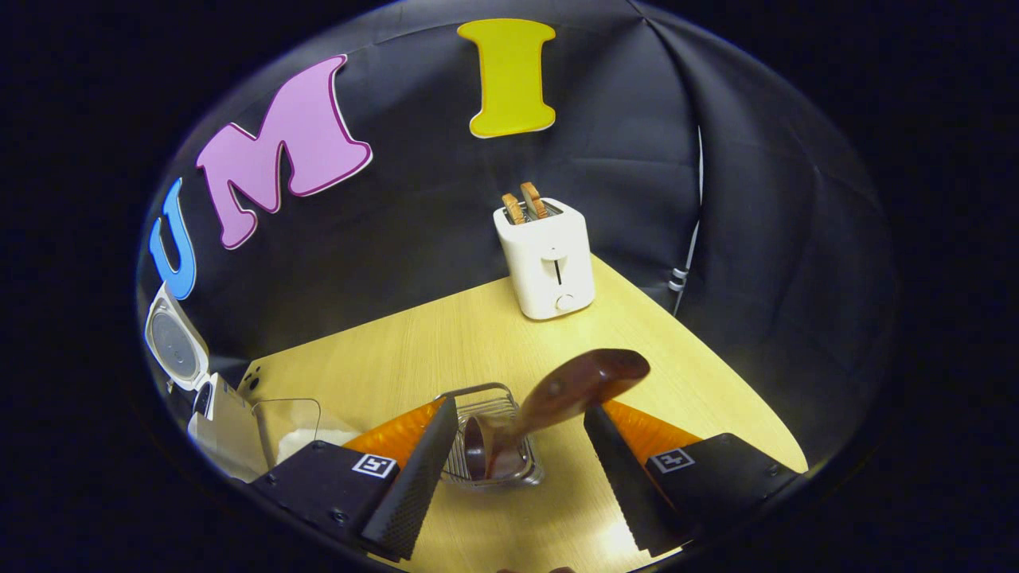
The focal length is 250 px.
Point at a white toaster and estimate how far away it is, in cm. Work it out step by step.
Pixel: (546, 247)
Endpoints: (509, 267), (588, 244)
Apparent size = √((588 − 509)² + (267 − 244)²) = 82 px
Physical size ≈ 11.3 cm
Distance from the camera = focal length × physical size ÷ apparent size = 250 × 11.3 ÷ 82 = 34.5 cm
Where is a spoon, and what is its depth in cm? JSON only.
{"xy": [571, 399], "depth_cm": 9.9}
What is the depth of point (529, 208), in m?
0.400
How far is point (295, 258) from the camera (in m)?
0.346
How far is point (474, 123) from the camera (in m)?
0.316
